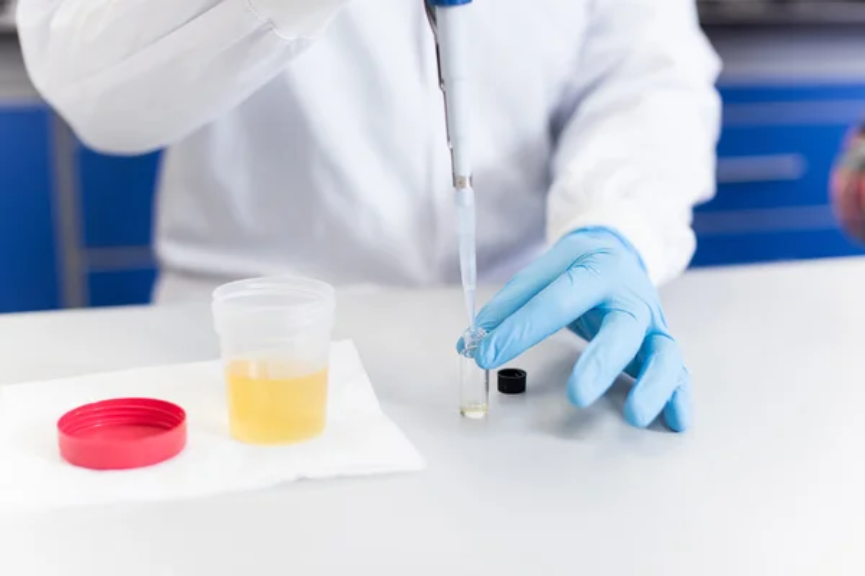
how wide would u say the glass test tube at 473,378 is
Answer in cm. 1.5 cm
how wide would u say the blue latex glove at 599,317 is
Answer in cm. 10.8 cm
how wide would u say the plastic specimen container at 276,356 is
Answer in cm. 5.1 cm
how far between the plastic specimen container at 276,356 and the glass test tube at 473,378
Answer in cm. 11.3 cm
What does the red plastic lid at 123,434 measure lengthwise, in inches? 2.4 in
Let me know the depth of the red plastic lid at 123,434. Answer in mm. 770 mm
